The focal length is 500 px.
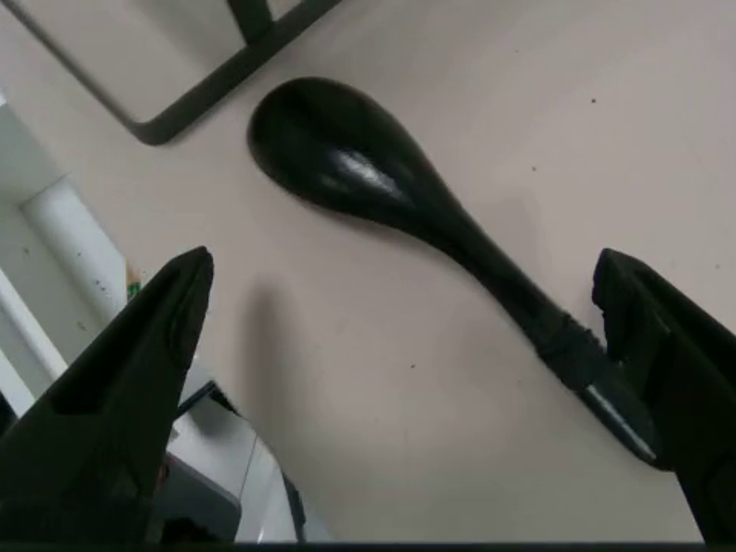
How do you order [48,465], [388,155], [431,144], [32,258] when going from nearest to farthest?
[48,465] < [388,155] < [431,144] < [32,258]

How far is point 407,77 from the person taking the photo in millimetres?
173

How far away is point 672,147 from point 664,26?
5.0 centimetres

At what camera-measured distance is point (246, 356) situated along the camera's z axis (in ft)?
0.496

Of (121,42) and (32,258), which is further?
(32,258)

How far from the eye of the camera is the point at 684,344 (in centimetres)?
8.5

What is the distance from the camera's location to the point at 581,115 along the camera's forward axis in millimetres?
173

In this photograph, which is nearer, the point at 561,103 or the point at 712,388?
the point at 712,388

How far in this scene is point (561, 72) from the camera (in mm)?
176

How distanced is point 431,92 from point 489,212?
0.047m

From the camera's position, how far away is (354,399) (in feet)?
0.492

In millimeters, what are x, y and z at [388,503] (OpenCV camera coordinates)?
(6, 67, 144)

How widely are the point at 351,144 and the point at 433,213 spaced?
30 millimetres

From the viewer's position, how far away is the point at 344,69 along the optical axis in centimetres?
17.2

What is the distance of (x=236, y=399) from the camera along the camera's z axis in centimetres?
14.8

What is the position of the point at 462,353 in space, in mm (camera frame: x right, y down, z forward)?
(29, 24, 154)

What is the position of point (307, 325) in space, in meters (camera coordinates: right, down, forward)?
(-0.019, 0.016, 0.154)

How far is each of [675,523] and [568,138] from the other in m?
0.127

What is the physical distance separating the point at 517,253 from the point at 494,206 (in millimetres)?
18

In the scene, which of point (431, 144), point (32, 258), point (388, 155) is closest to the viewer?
point (388, 155)

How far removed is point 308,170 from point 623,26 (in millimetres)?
134

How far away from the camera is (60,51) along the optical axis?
0.164m
